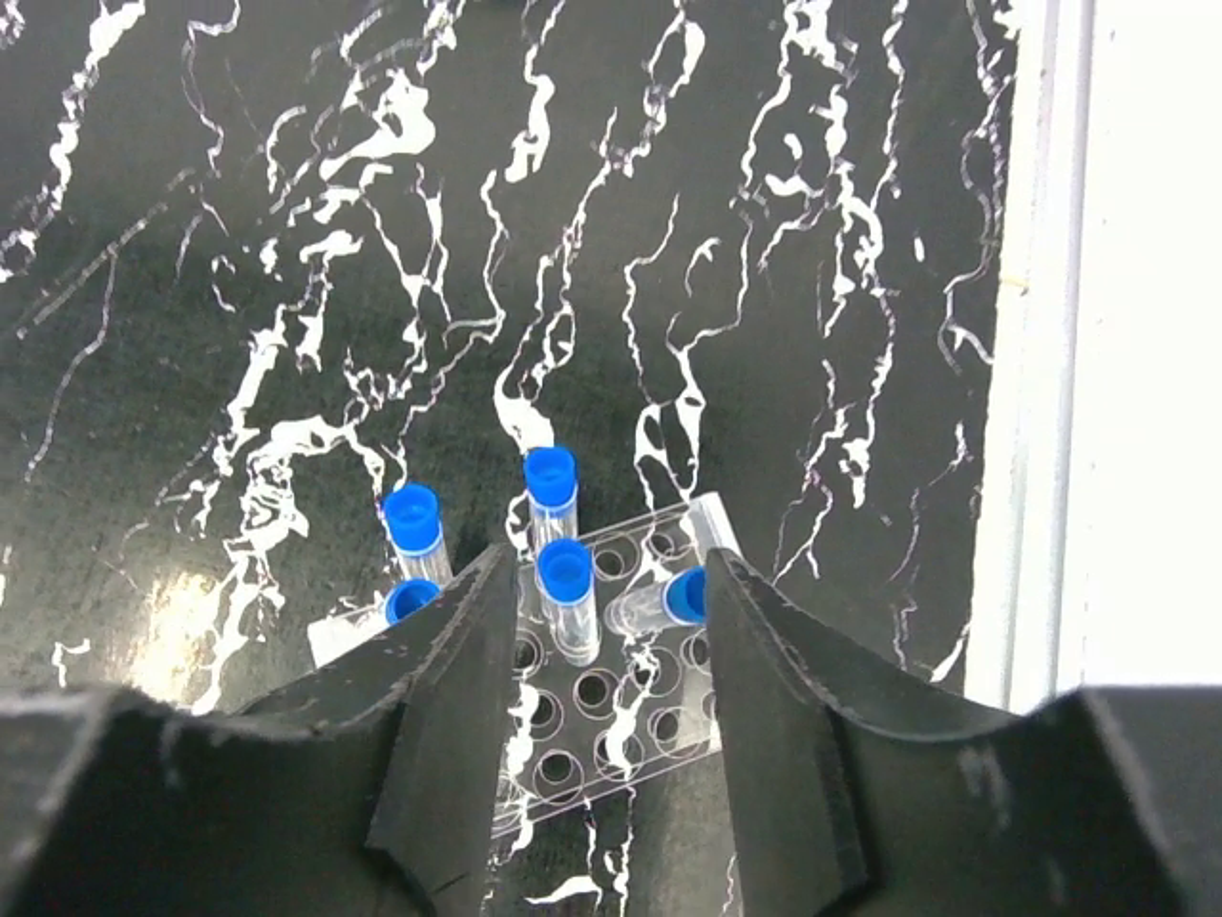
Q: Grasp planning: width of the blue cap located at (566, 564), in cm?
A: 1.2 cm
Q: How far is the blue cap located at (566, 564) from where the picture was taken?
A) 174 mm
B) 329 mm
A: A
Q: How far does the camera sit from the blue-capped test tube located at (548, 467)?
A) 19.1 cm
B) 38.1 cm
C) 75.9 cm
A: A
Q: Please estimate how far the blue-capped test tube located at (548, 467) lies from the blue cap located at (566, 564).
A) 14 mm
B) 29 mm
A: B
